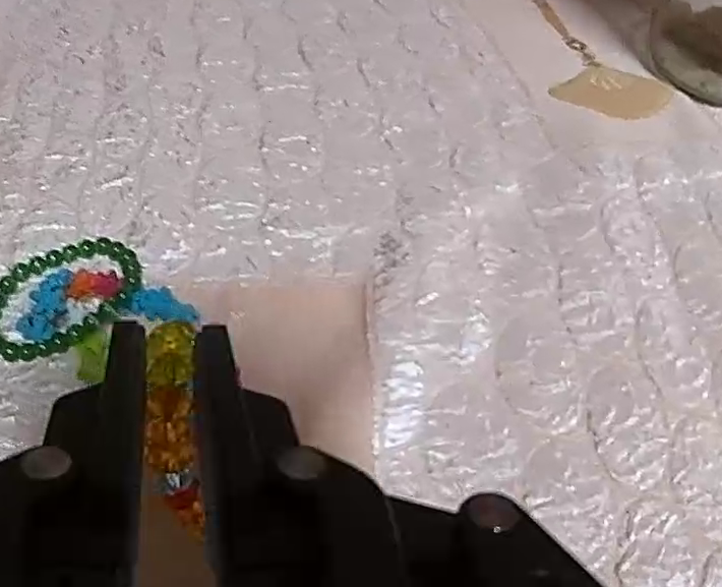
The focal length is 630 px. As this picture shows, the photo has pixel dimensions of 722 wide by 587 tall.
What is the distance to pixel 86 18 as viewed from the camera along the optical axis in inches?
13.48

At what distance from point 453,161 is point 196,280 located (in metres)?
0.12

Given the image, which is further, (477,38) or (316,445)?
(477,38)

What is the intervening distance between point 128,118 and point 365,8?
151 mm

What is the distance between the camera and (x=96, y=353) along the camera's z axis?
0.676ft

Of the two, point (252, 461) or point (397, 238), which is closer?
point (252, 461)

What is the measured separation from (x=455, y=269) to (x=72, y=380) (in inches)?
5.65

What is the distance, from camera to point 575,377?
0.20 meters

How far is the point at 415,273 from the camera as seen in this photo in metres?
0.23

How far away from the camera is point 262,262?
0.23 metres

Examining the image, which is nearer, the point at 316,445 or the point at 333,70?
the point at 316,445

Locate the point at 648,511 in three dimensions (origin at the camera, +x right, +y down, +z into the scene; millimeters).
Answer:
(97, 71, 178)

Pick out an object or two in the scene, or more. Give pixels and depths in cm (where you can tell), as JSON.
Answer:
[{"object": "table", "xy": [493, 301], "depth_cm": 22.2}, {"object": "amber bead bracelet", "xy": [173, 418]}]

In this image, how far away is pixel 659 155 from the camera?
260mm

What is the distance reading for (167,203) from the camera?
25.0cm

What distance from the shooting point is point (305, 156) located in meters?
0.27

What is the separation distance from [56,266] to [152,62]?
14.1cm

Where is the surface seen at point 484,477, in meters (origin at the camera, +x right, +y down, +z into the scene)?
(0.041, 0.057, 0.187)
